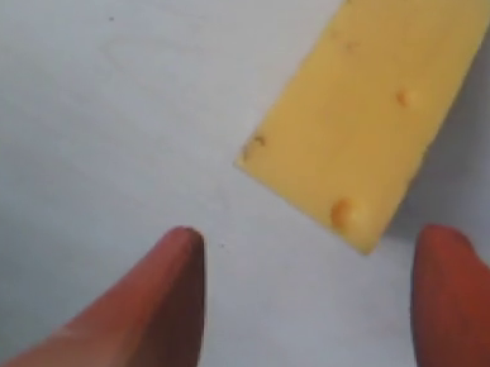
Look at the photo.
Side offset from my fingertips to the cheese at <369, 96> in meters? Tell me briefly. 0.012 metres to the right, approximately.
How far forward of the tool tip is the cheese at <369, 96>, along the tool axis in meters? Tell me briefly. 0.023 metres from the fingertips.
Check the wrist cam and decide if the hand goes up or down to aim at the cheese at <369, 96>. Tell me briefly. Up, in its own frame.
